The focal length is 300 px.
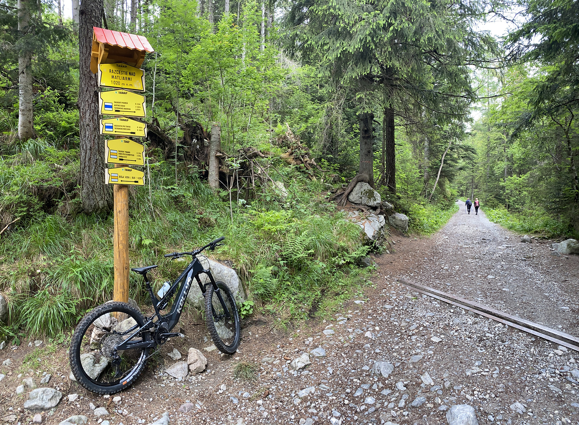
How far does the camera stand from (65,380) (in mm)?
3291

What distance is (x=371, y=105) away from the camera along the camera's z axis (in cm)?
873

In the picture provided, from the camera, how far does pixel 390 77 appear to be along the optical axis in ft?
30.3

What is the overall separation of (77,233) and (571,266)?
10.8 m

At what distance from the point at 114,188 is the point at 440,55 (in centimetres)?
932

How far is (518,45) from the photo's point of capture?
7.57m

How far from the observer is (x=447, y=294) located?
5.63 metres

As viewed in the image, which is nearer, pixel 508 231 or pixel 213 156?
pixel 213 156

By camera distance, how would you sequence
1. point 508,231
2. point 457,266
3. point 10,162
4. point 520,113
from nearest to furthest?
point 10,162 < point 457,266 < point 520,113 < point 508,231

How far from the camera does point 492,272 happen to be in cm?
711

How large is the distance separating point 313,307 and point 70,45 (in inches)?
415

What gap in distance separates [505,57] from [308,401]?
9446 mm

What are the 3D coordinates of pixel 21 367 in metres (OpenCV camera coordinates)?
(-3.08, 1.78, 3.44)

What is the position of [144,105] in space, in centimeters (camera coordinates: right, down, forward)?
(-185, -137, 383)

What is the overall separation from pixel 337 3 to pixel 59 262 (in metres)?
8.39

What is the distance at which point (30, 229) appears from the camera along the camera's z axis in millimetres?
4898

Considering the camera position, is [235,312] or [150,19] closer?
[235,312]

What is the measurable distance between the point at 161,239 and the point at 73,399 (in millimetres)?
2664

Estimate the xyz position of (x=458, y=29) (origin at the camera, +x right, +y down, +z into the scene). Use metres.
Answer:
(4.33, -4.68, 7.67)

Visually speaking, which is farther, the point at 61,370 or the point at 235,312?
the point at 235,312

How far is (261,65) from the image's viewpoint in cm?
765

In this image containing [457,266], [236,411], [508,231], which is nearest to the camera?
[236,411]

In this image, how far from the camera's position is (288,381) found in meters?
3.55
